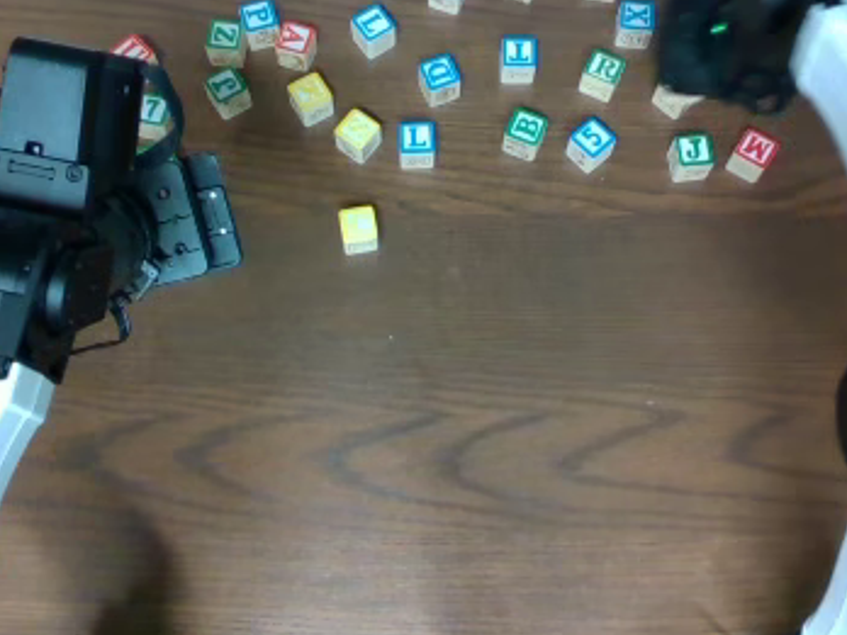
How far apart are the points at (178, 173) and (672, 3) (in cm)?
38.4
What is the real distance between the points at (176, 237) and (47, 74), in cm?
15.1
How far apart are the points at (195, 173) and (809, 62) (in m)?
0.34
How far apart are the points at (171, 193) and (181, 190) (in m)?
0.005
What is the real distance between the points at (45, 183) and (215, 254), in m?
0.16
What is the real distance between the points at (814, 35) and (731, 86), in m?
0.19
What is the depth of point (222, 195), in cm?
62.4
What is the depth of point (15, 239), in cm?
42.9
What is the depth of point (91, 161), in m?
0.50
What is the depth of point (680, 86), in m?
0.79
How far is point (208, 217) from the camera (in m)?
0.62
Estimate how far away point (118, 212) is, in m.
0.55
